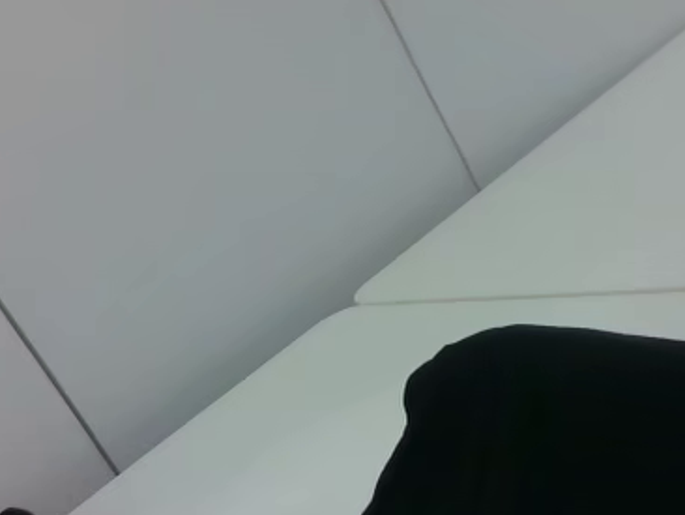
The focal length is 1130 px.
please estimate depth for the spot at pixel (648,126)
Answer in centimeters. 88.7
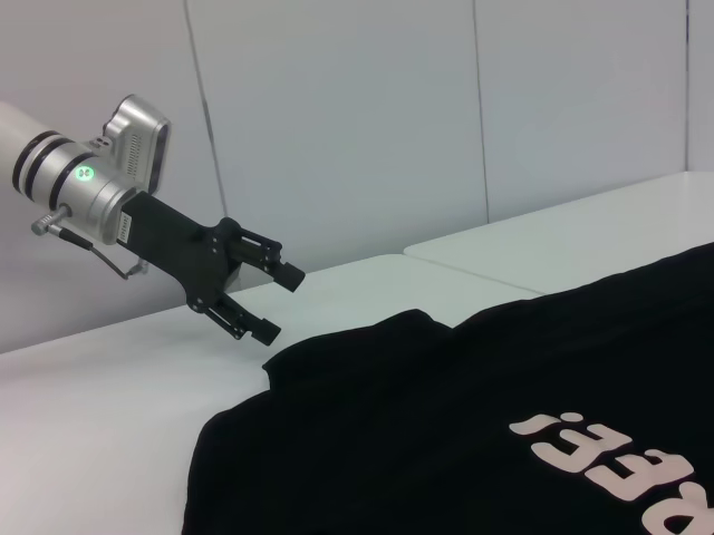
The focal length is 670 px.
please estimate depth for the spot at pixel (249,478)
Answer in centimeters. 40.8
